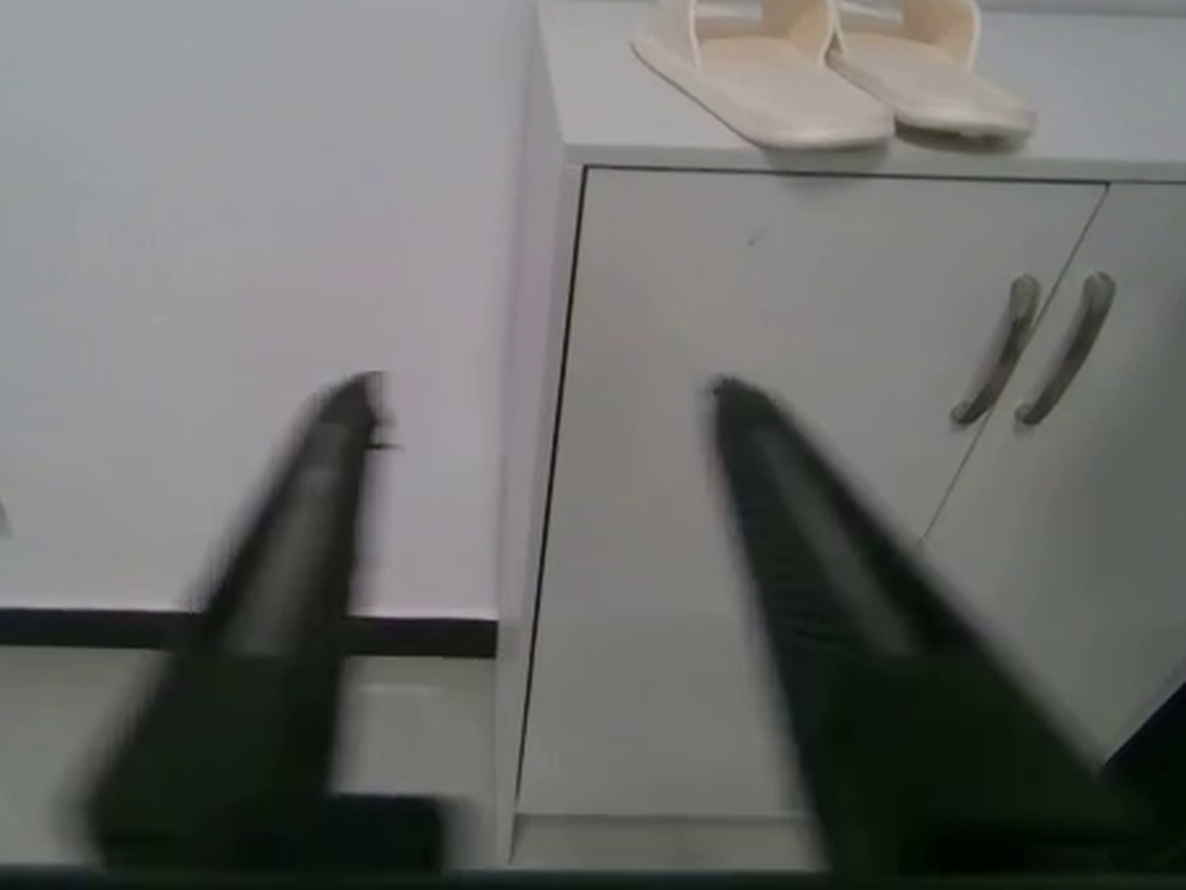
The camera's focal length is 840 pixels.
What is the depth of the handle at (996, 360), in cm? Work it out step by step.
Physical size ~ 7.5 cm
Edge pixels: (966, 424), (1034, 282)
Size in the image = sqrt((1034 - 966)**2 + (424 - 282)**2) = 157 px
Depth = focal length * physical size / size in the image = 840 * 7.5 / 157 = 40.1 cm
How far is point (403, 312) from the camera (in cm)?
64.9
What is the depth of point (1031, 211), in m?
0.35
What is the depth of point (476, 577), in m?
0.84
